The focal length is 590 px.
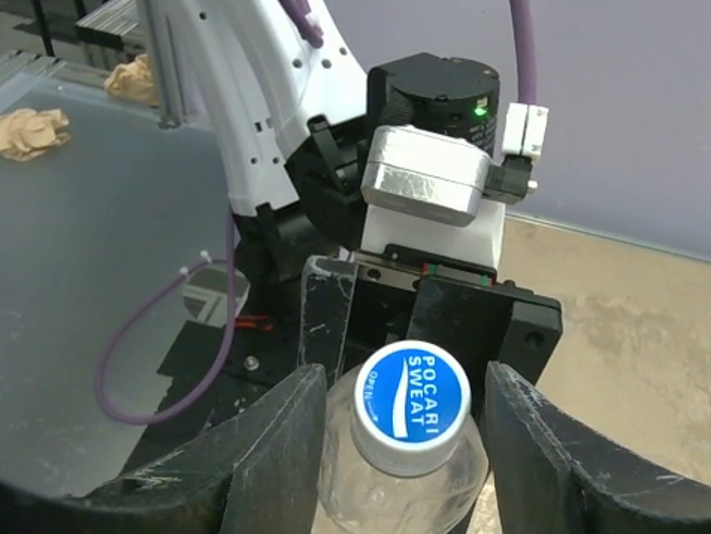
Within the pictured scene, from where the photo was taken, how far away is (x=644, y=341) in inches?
24.37

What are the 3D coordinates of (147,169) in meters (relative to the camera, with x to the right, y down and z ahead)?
(-0.256, -0.119, 0.761)

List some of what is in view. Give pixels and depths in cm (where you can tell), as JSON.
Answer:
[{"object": "short clear bottle", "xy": [399, 498]}, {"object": "blue cap", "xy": [413, 407], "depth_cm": 13.8}]

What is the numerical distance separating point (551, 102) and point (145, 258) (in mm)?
497

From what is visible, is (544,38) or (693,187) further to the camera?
(693,187)

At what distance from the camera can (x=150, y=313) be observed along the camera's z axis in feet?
2.00

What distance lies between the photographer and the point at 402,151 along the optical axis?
0.675ft

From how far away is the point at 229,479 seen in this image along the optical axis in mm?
77

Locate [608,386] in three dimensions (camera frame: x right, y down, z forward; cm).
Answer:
(26.0, 12.3, 57.6)

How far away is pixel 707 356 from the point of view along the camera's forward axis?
1.994 ft

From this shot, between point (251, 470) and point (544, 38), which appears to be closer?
point (251, 470)

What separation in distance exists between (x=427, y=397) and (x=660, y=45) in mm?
630

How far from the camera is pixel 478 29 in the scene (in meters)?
0.66

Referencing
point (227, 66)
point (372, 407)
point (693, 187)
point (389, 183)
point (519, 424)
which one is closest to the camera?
point (519, 424)

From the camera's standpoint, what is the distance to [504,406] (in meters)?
0.12

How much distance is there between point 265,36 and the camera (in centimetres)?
36.8

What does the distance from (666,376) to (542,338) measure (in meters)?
0.45

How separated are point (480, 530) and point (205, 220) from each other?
453 mm
